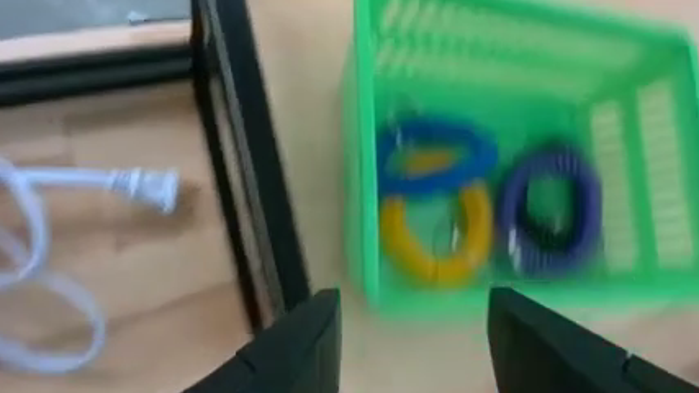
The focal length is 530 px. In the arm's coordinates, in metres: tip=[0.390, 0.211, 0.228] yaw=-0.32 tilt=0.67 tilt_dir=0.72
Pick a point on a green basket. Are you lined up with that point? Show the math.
Green basket: pixel (550, 69)
Where the gripper would land if lowered vertically: (244, 323)
Gap right in the image ~ 0.108 m
Gap up in the image ~ 0.110 m
Image right, in the arm's axes = (cos(yaw), sin(yaw)) = (cos(-0.32), sin(-0.32)) = (0.949, -0.315)
Image up, in the arm's axes = (-sin(yaw), cos(yaw)) = (0.315, 0.949)
Move = gap right * image right + gap up * image up = 0.108 * (0.949, -0.315) + 0.110 * (0.315, 0.949) = (0.137, 0.070) m
Target = tip + move = (0.390, 0.211) + (0.137, 0.070) = (0.527, 0.281) m
Distance to move = sqrt(0.137**2 + 0.070**2) = 0.154 m
Lined up (within 0.02 m)? 0.154 >= 0.02, so no
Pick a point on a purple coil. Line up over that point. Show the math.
Purple coil: pixel (547, 256)
Where the gripper would land if lowered vertically: (244, 323)
Gap right in the image ~ 0.114 m
Gap up in the image ~ 0.028 m
Image right, in the arm's axes = (cos(yaw), sin(yaw)) = (cos(-0.32), sin(-0.32)) = (0.949, -0.315)
Image up, in the arm's axes = (-sin(yaw), cos(yaw)) = (0.315, 0.949)
Move = gap right * image right + gap up * image up = 0.114 * (0.949, -0.315) + 0.028 * (0.315, 0.949) = (0.117, -0.009) m
Target = tip + move = (0.390, 0.211) + (0.117, -0.009) = (0.507, 0.202) m
Distance to move = sqrt(0.117**2 + (-0.009)**2) = 0.117 m
Lined up to begin with (within 0.02 m)? 0.117 >= 0.02, so no
